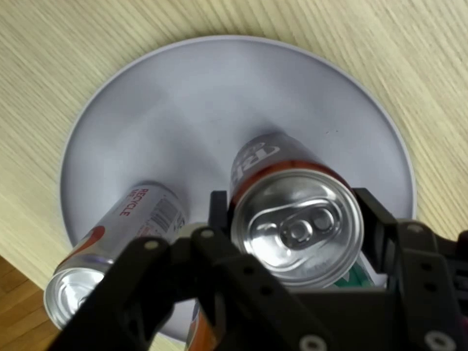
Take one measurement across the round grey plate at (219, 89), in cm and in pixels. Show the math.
Real size ~ 22.4 cm
Edge pixels: (67, 146), (391, 120)
Size in the image = sqrt((391 - 67)**2 + (146 - 120)**2) = 325 px
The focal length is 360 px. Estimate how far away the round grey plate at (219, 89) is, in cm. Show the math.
Distance = focal length * real size / size in the image = 360 * 22.4 / 325 = 24.8 cm
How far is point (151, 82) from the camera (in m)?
0.241
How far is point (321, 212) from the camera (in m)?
0.149
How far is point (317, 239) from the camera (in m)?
0.151
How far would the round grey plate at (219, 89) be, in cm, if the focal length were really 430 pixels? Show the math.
Distance = focal length * real size / size in the image = 430 * 22.4 / 325 = 29.6 cm
